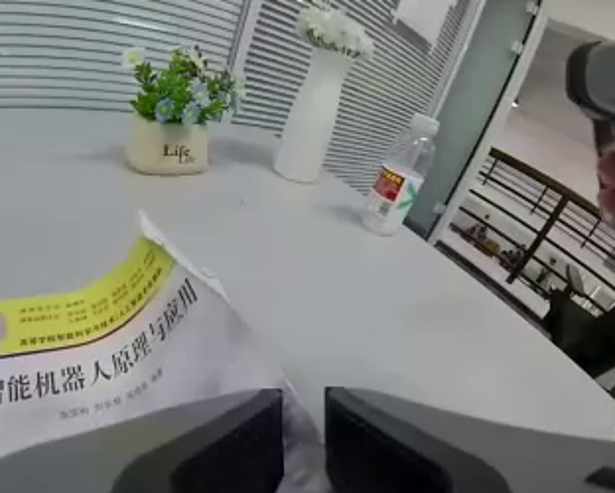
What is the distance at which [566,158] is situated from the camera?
3.942m

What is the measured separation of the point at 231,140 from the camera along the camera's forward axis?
0.670 meters

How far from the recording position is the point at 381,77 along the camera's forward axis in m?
1.097

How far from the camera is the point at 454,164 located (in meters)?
2.187

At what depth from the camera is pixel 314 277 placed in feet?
1.027

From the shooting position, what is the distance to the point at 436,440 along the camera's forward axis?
6.3cm

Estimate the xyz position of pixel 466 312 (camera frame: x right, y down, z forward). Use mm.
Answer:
(203, 85, 351)

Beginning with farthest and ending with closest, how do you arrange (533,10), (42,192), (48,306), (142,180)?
(533,10) > (142,180) > (42,192) > (48,306)

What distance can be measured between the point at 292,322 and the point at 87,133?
0.535 m

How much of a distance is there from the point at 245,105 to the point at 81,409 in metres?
0.891

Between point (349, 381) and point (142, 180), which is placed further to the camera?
point (142, 180)

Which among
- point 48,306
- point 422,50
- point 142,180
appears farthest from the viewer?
point 422,50

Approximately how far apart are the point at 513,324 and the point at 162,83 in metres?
0.582

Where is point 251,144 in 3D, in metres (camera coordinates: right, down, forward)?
(-0.136, -0.247, 0.690)

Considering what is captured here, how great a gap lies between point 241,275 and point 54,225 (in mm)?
197

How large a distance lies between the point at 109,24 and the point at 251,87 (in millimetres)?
426

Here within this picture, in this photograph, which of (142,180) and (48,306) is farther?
(142,180)

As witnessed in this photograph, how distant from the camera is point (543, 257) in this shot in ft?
7.282

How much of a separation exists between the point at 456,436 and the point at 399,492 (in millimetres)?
21

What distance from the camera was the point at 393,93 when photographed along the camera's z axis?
119.4 centimetres

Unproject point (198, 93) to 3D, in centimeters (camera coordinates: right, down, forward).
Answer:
(-14.5, -20.3, 35.4)

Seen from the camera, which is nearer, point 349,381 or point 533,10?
point 349,381

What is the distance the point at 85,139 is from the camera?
0.437 metres
